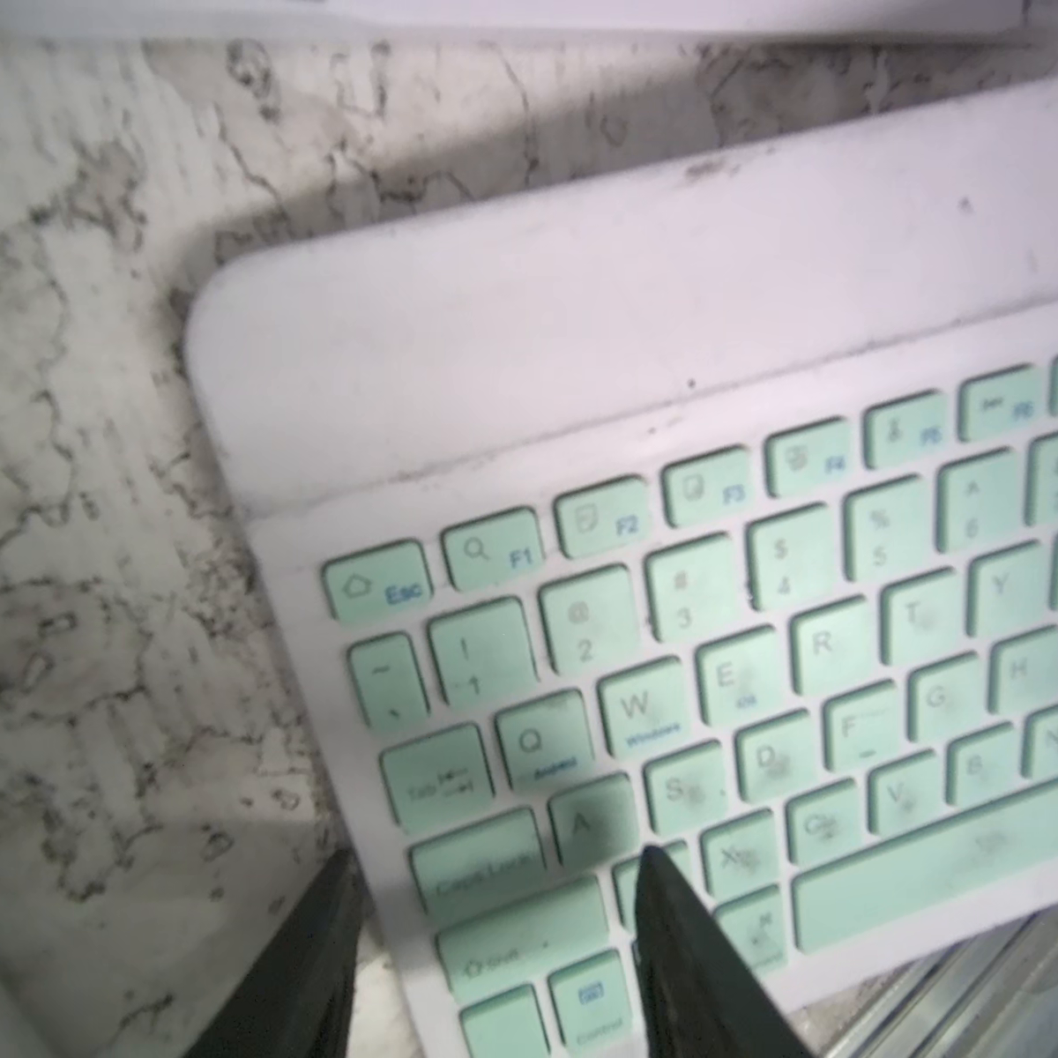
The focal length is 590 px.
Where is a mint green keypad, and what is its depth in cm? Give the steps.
Pixel: (695, 578)
Edges: (650, 600), (742, 578)
Apparent size = √((742 − 650)² + (600 − 578)²) = 95 px
Physical size ≈ 1.4 cm
Depth = focal length × physical size ÷ apparent size = 590 × 1.4 ÷ 95 = 8.7 cm
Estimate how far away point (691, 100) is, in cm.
9.8
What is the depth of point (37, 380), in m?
0.066
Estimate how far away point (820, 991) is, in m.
0.105
